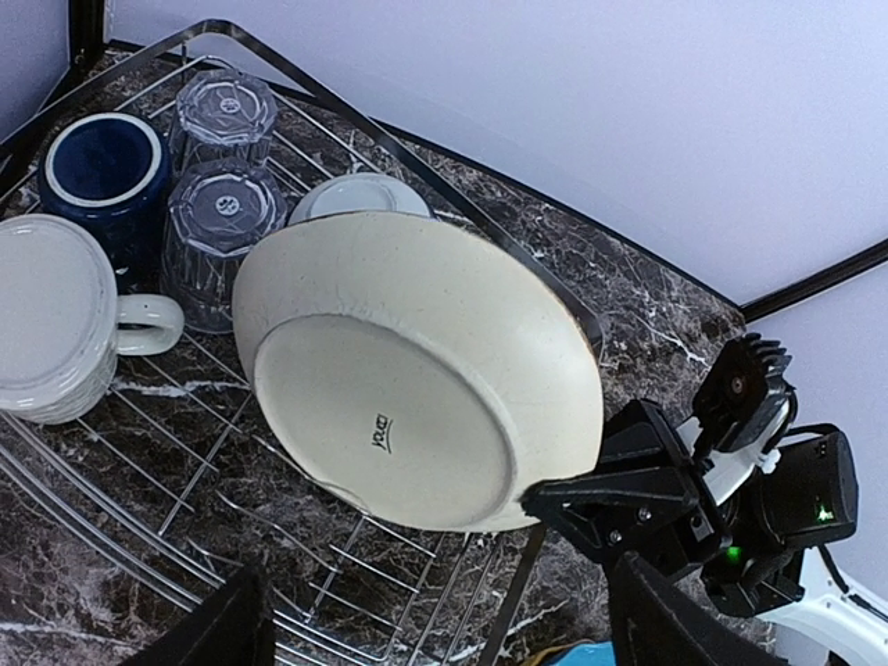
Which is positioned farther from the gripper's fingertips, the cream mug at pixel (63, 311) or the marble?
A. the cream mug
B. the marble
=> B
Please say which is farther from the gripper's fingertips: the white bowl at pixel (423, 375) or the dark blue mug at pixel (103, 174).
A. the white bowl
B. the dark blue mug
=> B
